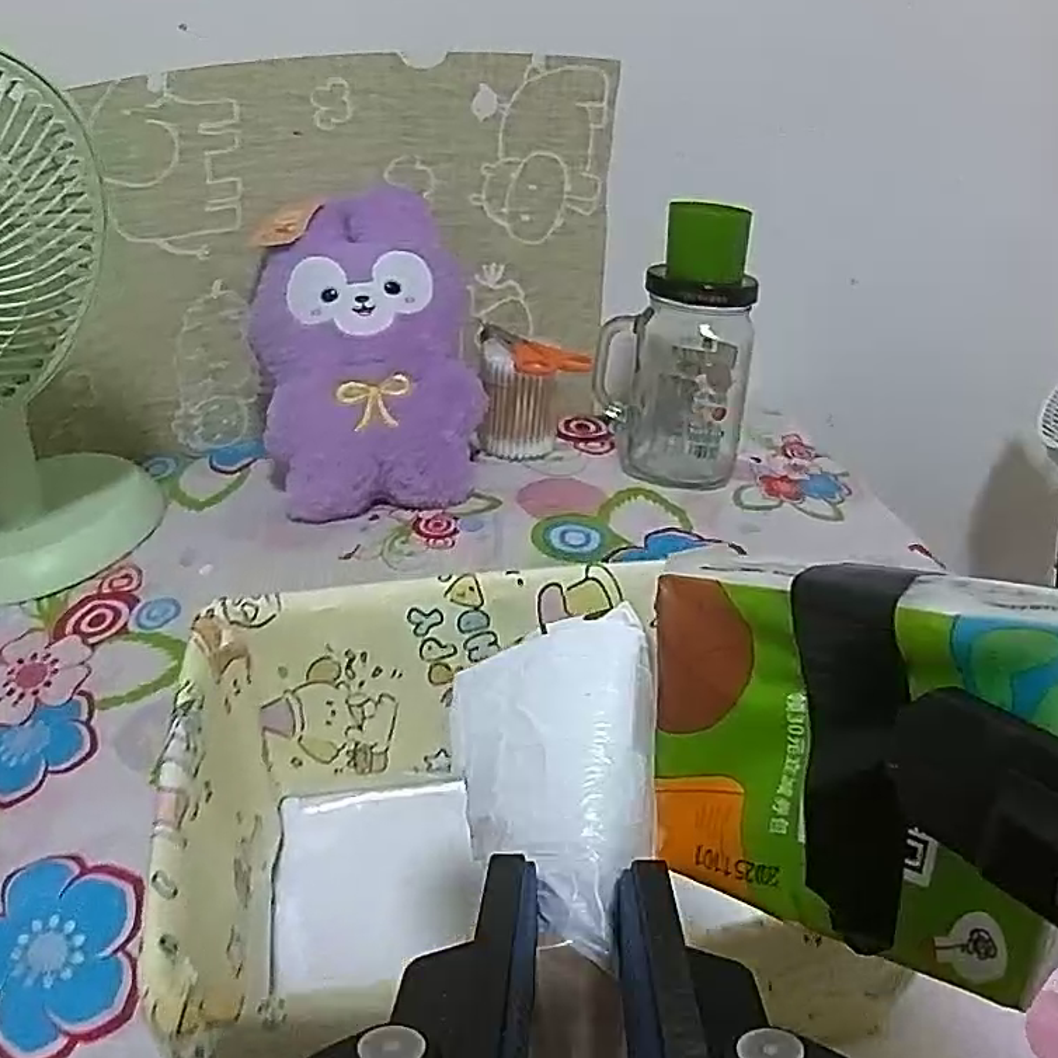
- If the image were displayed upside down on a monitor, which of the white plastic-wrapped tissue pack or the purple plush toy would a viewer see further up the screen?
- The white plastic-wrapped tissue pack.
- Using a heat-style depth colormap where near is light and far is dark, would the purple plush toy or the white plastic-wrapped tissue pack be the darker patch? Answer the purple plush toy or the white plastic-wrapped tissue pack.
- The purple plush toy.
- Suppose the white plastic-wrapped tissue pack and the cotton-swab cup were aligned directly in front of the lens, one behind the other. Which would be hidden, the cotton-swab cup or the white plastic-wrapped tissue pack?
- The cotton-swab cup.
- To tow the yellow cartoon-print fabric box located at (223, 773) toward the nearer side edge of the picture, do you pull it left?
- Yes.
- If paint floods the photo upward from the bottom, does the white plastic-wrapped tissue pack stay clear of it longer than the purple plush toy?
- No.
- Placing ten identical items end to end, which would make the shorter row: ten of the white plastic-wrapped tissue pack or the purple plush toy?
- The white plastic-wrapped tissue pack.
